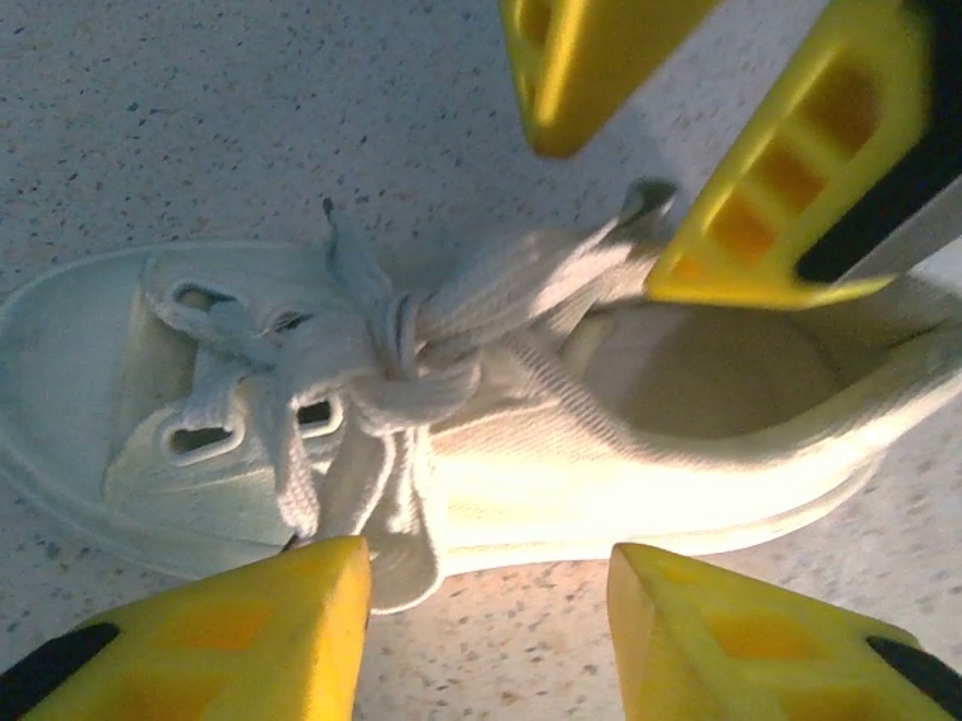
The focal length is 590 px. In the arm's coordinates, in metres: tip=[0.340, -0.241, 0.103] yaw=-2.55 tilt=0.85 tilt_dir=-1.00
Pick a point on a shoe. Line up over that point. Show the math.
Shoe: at (212, 401)
Spot straight below the gripper: (483, 581)
Error right in the picture ~ -0.067 m
Error up in the picture ~ 0.040 m
Picture right, in the arm's axes = (cos(yaw), sin(yaw)) = (cos(-2.55), sin(-2.55)) = (-0.830, -0.558)
Picture up, in the arm's axes = (-sin(yaw), cos(yaw)) = (0.558, -0.830)
Move = error right * picture right + error up * picture up = -0.067 * (-0.830, -0.558) + 0.040 * (0.558, -0.830) = (0.078, 0.004) m
Target = tip + move = (0.340, -0.241) + (0.078, 0.004) = (0.418, -0.237) m
Distance to move = sqrt(0.078**2 + 0.004**2) = 0.078 m
Lined up to begin with (within 0.02 m)? 0.078 >= 0.02, so no
